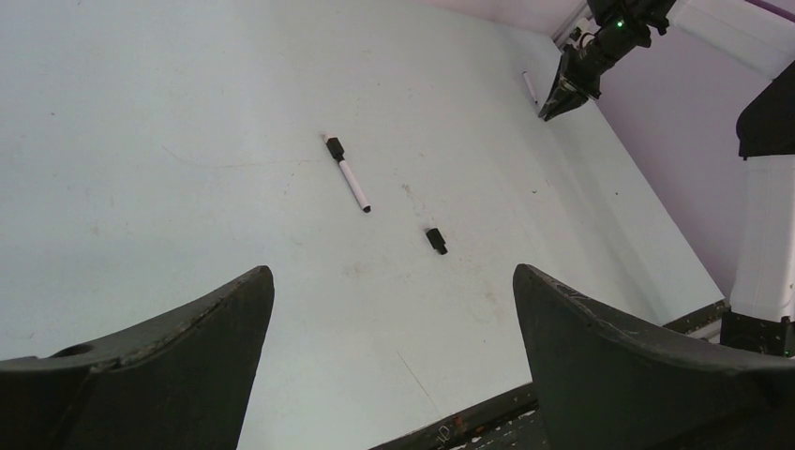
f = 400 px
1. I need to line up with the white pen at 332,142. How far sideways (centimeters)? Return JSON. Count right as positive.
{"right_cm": -7.9}
